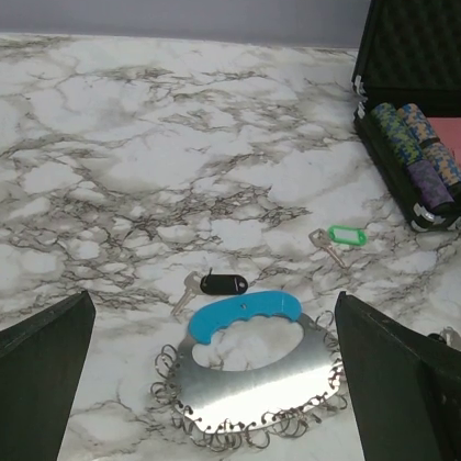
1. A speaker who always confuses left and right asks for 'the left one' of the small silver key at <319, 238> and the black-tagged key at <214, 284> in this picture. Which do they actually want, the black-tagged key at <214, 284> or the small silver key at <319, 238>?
The small silver key
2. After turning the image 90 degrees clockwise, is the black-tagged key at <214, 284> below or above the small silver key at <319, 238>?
Above
